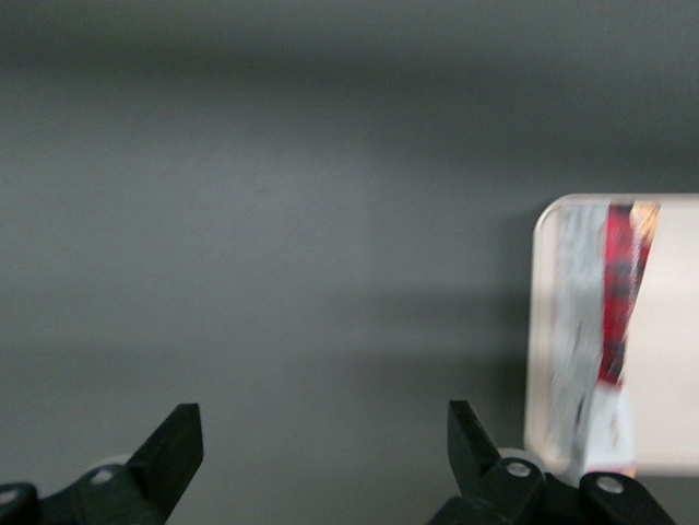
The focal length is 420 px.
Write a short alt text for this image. Black gripper fingers over a grey surface beside a pale, rounded-corner object.
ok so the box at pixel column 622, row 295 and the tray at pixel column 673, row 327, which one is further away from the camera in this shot the tray
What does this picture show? A black robotic gripper is over a plain grey surface, with a pale, rounded-corner tray-like object at the right holding or bearing something with a red and black plaid pattern.
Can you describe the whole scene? The view looks onto a mostly empty grey surface with soft shadows across it. Black gripper parts with silvery screws reach in from the bottom edge on the left and right. At the right edge, partly cut off, is a cream-coloured object with rounded corners and a strip of clear or whitish material and red and black plaid on it.
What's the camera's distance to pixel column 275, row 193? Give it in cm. ~41.0 centimetres
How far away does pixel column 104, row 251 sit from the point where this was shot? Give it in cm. ~41.9 centimetres
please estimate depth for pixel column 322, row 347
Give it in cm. ~42.2 centimetres
